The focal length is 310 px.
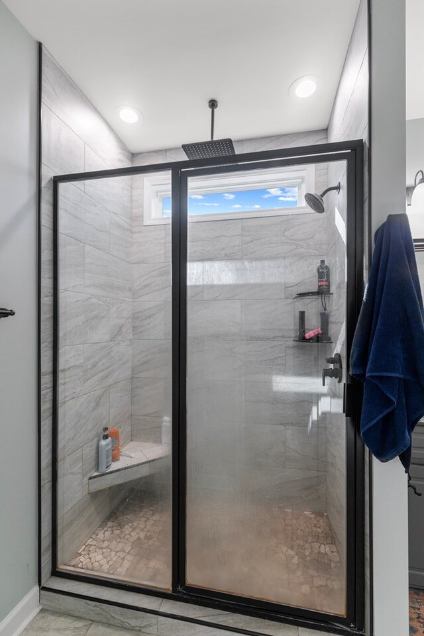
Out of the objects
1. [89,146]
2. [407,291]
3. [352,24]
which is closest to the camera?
[407,291]

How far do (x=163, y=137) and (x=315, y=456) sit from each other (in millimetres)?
2168

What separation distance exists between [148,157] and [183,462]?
2116 mm

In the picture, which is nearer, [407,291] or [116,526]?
[407,291]

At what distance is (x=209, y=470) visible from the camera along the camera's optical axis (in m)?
1.40

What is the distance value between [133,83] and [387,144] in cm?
137

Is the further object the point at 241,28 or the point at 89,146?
the point at 89,146

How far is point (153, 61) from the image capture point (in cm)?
158

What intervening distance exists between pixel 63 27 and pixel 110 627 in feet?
8.69

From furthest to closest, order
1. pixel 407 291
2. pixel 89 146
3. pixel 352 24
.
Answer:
pixel 89 146 → pixel 352 24 → pixel 407 291

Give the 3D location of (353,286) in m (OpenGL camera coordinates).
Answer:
(0.57, 0.13, -1.27)

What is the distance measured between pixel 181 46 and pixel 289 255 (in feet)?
3.72

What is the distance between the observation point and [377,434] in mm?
1104

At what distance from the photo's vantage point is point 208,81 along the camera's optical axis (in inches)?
66.5

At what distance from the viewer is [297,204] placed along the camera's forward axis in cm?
135

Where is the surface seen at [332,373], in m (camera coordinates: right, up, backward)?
(0.51, -0.24, -1.33)

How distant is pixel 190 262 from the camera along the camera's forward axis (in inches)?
56.0

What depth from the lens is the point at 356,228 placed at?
49.4 inches

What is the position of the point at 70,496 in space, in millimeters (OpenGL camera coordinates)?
(-709, -895, -1575)

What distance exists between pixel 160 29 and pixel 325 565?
2419 mm

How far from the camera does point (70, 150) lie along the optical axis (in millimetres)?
1683

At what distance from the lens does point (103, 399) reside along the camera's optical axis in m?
1.63
